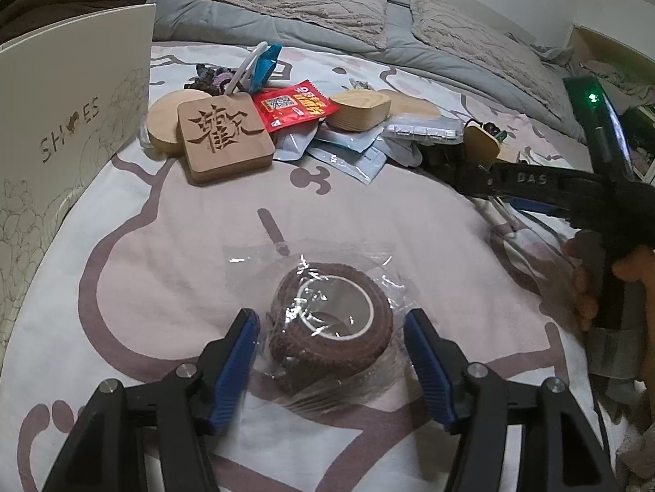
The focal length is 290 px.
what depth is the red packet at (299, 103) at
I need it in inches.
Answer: ~8.7 inches
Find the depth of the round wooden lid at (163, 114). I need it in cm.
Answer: ~18.9 centimetres
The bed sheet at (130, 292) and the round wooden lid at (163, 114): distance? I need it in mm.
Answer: ~160 millimetres
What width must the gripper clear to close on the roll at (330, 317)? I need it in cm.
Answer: ~4.6 centimetres
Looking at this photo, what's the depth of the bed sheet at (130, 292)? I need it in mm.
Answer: ~106 millimetres
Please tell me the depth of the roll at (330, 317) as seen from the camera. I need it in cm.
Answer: ~9.9 centimetres
